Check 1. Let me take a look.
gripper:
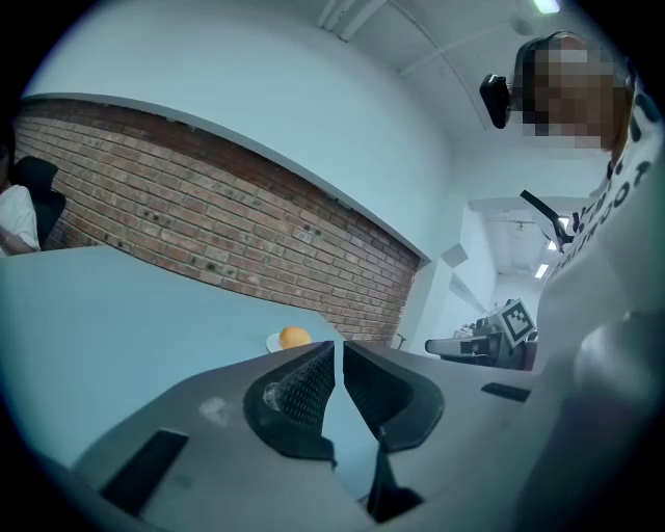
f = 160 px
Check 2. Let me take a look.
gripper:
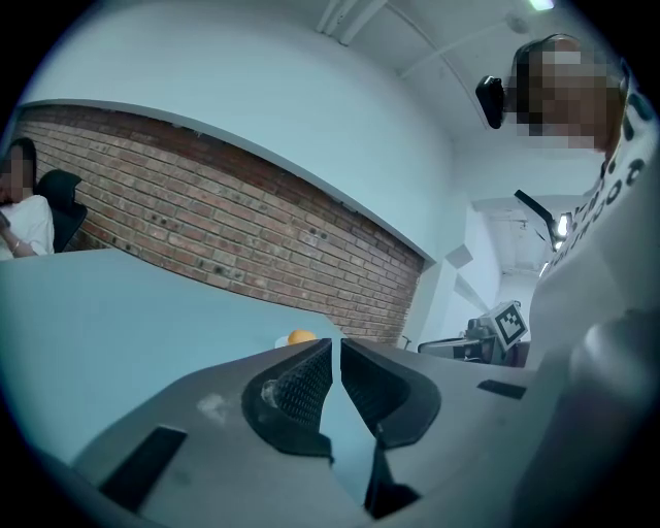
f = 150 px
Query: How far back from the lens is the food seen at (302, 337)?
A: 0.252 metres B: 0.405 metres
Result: B
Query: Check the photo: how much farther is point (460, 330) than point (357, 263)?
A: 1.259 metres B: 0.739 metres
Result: A
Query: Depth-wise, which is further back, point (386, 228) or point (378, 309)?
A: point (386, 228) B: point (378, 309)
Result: B
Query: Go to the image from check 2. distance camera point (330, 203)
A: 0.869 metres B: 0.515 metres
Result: A
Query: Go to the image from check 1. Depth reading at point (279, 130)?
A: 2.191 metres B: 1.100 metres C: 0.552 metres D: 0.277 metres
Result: C
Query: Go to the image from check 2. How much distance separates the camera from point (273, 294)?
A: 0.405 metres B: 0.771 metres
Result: B
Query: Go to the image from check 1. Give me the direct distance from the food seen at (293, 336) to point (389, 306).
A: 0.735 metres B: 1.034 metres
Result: B
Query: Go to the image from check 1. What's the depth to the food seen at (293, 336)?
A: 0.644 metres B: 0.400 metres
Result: B
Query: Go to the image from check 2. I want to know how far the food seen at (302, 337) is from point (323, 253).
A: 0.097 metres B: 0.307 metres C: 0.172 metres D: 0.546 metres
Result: D
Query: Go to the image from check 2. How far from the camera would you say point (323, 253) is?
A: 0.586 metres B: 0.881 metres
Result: B
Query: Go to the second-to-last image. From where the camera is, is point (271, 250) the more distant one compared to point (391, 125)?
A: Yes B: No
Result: B
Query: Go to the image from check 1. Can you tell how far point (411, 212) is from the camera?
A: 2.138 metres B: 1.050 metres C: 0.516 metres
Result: B
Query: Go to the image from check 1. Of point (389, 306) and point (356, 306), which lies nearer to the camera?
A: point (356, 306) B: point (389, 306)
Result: A
